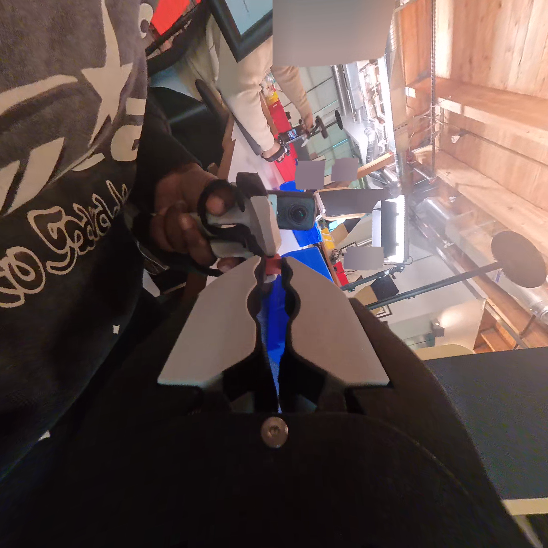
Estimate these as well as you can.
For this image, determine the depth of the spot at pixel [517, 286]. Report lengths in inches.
around 112.5 inches
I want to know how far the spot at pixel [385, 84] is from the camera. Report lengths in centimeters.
around 390.9 centimeters
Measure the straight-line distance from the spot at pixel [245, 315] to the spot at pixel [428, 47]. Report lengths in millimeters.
around 5768 millimeters
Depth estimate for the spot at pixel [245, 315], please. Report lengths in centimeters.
around 8.5 centimeters
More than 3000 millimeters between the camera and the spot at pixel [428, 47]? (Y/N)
Y
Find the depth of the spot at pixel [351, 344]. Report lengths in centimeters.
around 7.5 centimeters
